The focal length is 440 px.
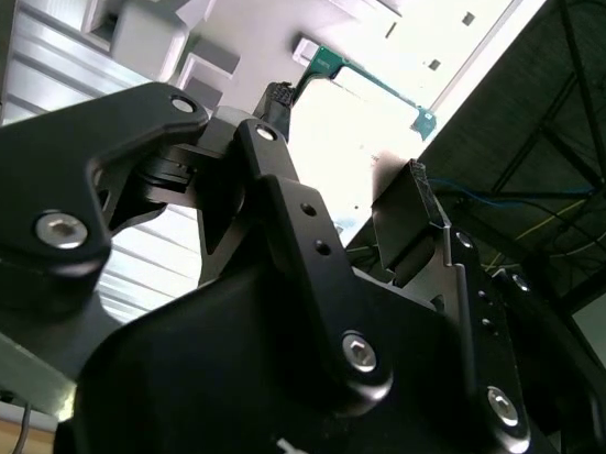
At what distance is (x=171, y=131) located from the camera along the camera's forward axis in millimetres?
98

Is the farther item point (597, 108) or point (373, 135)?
point (597, 108)

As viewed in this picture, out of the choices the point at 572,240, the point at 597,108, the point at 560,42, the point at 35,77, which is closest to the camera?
the point at 35,77

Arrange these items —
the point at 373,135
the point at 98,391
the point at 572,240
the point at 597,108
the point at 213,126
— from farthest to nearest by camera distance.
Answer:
1. the point at 572,240
2. the point at 597,108
3. the point at 373,135
4. the point at 213,126
5. the point at 98,391

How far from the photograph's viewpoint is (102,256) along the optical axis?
0.211 ft

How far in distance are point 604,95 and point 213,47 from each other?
1.251 metres

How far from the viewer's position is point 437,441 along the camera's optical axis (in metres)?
0.072

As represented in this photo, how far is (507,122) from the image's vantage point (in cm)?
121.6

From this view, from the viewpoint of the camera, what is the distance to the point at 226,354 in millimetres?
66

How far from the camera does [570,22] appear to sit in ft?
3.374

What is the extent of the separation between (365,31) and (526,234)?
1342 millimetres

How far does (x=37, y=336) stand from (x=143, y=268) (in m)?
0.446

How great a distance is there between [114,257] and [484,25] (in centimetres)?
41.6

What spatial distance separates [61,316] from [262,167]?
5.1 centimetres

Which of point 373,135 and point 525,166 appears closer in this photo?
point 373,135

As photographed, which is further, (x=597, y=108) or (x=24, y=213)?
(x=597, y=108)

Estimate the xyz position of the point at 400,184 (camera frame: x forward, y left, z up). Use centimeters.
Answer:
(15.1, -3.4, 1.5)

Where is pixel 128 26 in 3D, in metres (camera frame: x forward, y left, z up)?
(0.196, 0.079, 0.090)

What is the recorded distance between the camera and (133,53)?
203 mm

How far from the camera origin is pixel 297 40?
0.329 meters

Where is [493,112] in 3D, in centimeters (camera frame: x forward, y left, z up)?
(120.1, -52.9, 31.8)

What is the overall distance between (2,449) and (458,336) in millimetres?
1262

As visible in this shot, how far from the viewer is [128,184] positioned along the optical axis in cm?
10.4
